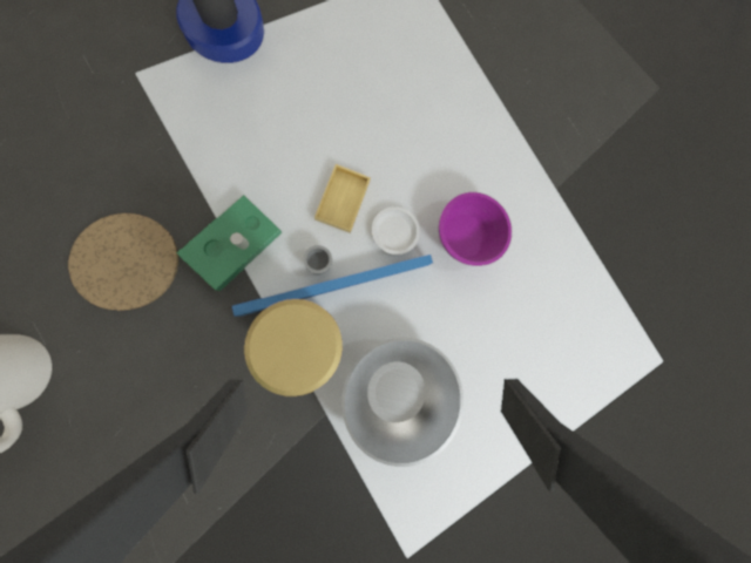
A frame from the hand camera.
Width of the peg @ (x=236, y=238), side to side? 1 cm
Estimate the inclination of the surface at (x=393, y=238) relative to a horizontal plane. 0 degrees
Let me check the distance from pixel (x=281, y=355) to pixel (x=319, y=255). 15 cm
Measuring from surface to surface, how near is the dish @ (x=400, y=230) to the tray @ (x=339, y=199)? 2 cm
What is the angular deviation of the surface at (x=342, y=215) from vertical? 90 degrees
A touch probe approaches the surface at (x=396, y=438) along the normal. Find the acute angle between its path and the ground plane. 42 degrees
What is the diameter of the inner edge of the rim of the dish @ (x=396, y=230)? 5 cm
